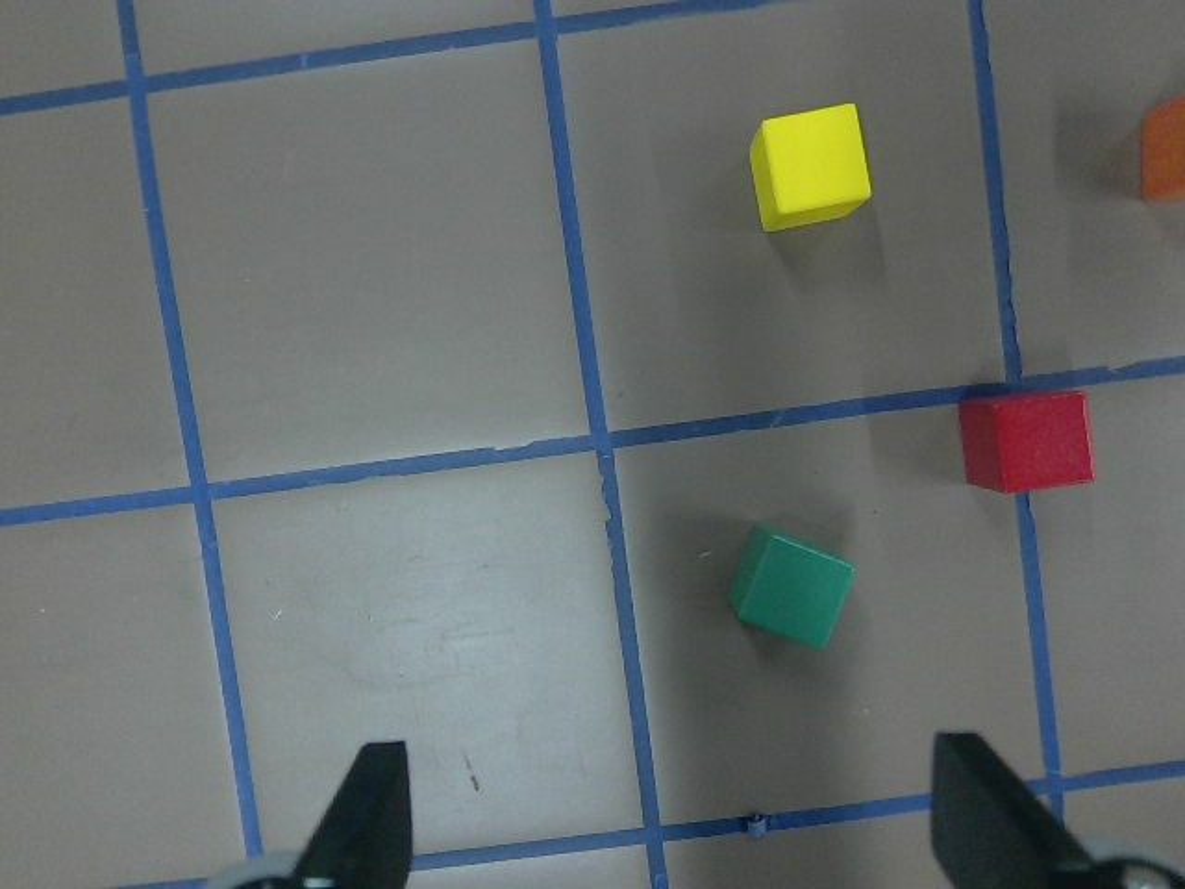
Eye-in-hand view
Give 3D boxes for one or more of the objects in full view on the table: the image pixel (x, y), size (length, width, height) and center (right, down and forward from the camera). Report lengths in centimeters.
- red cube: [1015, 443]; [5.5, 5.0, 5.0]; [23.4, -0.3, 47.2] cm

